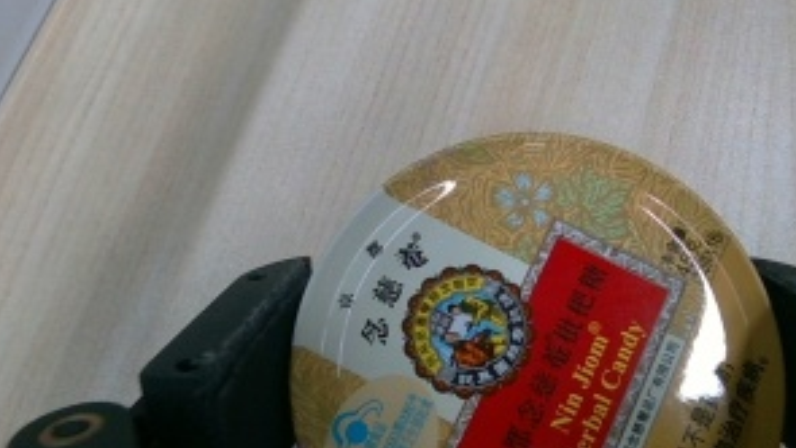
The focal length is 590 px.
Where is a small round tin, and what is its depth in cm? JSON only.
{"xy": [541, 371], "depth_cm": 7.5}
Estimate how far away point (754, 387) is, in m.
0.075
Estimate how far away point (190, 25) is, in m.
0.118
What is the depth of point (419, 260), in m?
0.077
